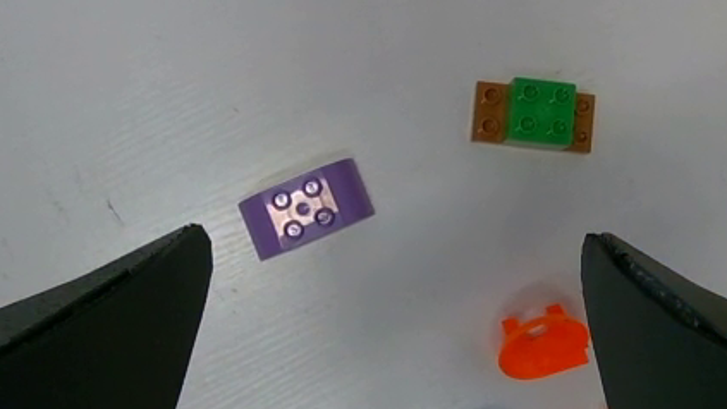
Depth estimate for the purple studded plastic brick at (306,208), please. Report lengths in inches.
The camera is 13.0 inches from the purple studded plastic brick at (306,208).

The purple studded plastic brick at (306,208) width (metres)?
Around 0.032 metres, I'd say.

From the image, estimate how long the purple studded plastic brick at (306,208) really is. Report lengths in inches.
It's about 2.4 inches long.

